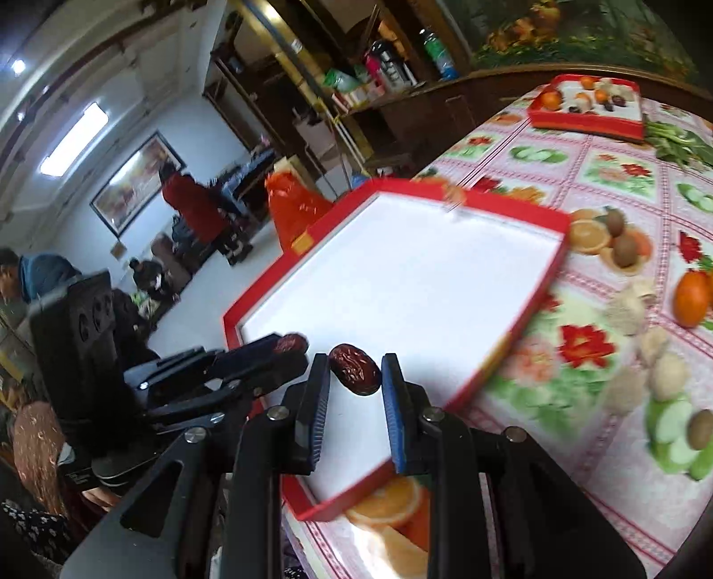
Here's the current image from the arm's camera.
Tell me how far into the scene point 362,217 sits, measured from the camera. 33.7 cm
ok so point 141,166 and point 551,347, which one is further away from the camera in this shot point 141,166
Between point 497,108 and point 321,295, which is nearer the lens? point 321,295
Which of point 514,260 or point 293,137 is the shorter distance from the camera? point 514,260
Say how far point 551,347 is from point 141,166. 551.7 cm
